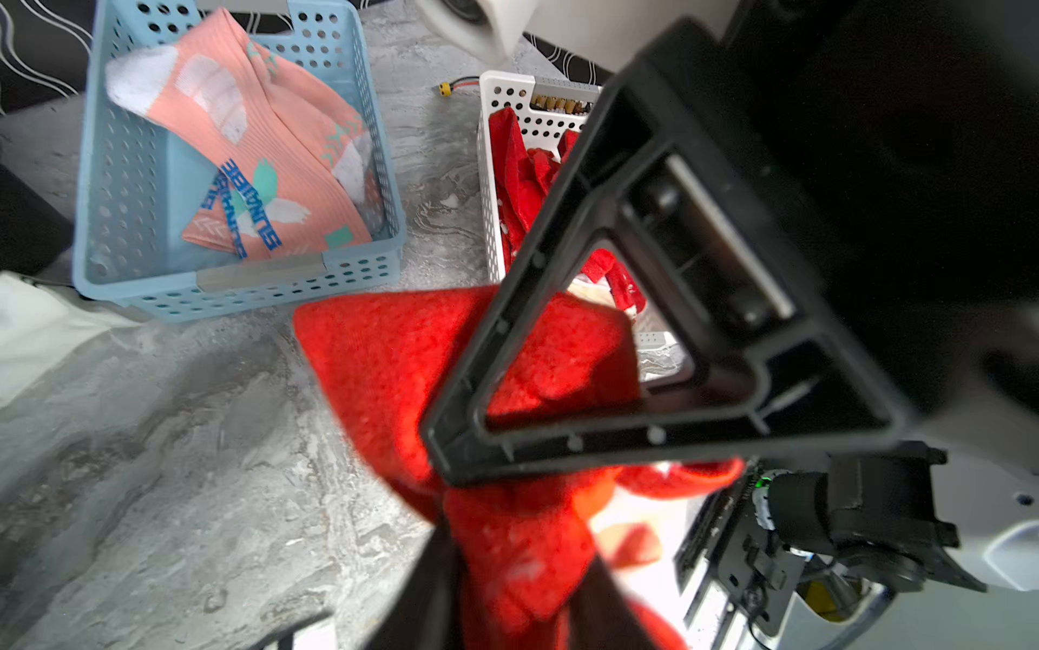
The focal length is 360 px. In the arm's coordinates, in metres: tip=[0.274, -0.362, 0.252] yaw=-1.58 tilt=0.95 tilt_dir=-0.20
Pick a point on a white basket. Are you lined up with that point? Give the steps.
White basket: at (495, 82)
Where the gripper would land, going straight down: (512, 514)
Gap right in the picture ~ 0.021 m, after correcting for the viewing angle (in raw pixels, the point is left of the landing spot)
Gap up in the picture ~ 0.384 m
Picture right, in the arm's axes = (cos(yaw), sin(yaw)) = (cos(-1.58), sin(-1.58)) = (-0.009, -1.000)
Picture up, in the arm's axes = (-sin(yaw), cos(yaw)) = (1.000, -0.009)
Move = gap right * picture right + gap up * picture up = 0.021 * (-0.009, -1.000) + 0.384 * (1.000, -0.009) = (0.384, -0.024) m
Goal = tip + move = (0.274, -0.362) + (0.384, -0.024) = (0.658, -0.386) m
Distance to move = sqrt(0.384**2 + (-0.024)**2) = 0.385 m
Lined up (within 0.02 m)? 0.385 >= 0.02, so no
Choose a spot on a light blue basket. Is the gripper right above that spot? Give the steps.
Light blue basket: at (146, 177)
Where the gripper would land, going straight down: (512, 514)
Gap right in the picture ~ -0.277 m
Gap up in the picture ~ 0.240 m
Picture right, in the arm's axes = (cos(yaw), sin(yaw)) = (cos(-1.58), sin(-1.58)) = (-0.009, -1.000)
Picture up, in the arm's axes = (-sin(yaw), cos(yaw)) = (1.000, -0.009)
Move = gap right * picture right + gap up * picture up = -0.277 * (-0.009, -1.000) + 0.240 * (1.000, -0.009) = (0.242, 0.275) m
Goal = tip + move = (0.274, -0.362) + (0.242, 0.275) = (0.516, -0.087) m
Distance to move = sqrt(0.242**2 + 0.275**2) = 0.366 m
Lined up (within 0.02 m)? 0.366 >= 0.02, so no
